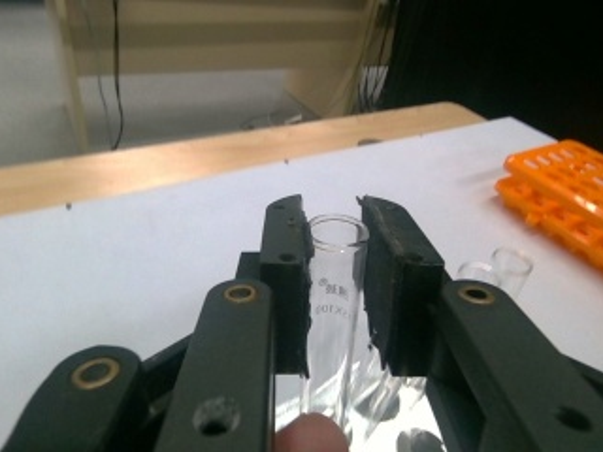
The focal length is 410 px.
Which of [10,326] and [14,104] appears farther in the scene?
[14,104]

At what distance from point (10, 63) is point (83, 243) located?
2.463m

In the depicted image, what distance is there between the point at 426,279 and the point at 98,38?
1.484 metres

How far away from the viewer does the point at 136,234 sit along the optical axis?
297 millimetres

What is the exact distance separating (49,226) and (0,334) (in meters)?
0.093

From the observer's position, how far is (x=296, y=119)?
2.001 meters

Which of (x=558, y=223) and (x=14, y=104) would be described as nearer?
(x=558, y=223)

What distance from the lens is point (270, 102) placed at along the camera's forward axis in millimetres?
2110

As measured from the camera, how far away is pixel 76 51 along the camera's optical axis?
126.6 centimetres

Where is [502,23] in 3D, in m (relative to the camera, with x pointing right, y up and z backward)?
(0.587, 0.594, -1.206)

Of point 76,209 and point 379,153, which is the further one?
point 379,153

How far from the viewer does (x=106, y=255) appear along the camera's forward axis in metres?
0.276

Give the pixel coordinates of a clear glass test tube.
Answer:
(334, 290)

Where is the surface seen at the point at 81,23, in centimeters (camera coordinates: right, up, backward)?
(-67.1, 61.9, -122.2)

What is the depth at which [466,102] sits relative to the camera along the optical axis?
4.508 ft

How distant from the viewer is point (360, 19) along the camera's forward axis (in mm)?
1689

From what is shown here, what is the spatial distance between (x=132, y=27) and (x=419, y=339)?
1494 millimetres

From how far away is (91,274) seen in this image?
0.262 m
